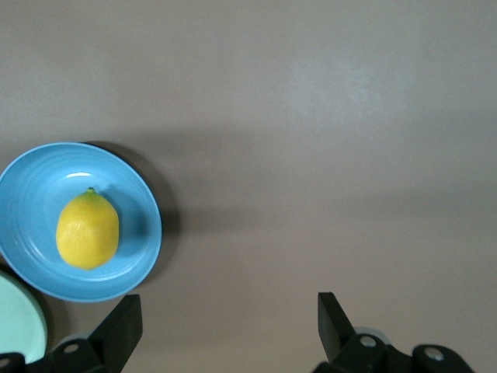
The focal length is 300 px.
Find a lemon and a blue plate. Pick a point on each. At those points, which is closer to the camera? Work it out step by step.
Lemon: pixel (88, 231), depth ~ 31.5 cm
Blue plate: pixel (39, 179), depth ~ 35.3 cm
Depths: 31.5 < 35.3
Closer to the camera: lemon
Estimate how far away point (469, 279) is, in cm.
39.9
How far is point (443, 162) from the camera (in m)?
0.364
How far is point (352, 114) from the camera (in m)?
0.351
